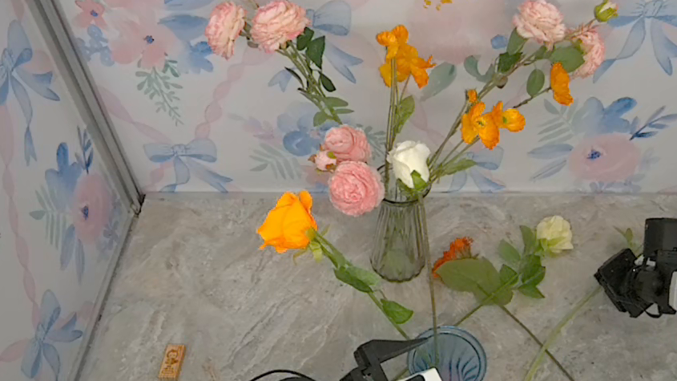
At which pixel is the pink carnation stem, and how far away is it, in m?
(354, 188), 0.776 m
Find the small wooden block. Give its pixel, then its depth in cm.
(174, 362), 97.9 cm
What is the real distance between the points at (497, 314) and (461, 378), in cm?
29.6
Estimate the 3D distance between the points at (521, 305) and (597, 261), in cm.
18.6
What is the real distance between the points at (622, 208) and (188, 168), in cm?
88.9
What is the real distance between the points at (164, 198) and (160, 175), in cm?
4.9
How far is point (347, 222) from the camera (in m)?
1.196
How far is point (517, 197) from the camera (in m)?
1.245
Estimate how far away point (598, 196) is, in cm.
125.8
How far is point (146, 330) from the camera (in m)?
1.036
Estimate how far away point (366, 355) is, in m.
0.608
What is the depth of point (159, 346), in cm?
101.3
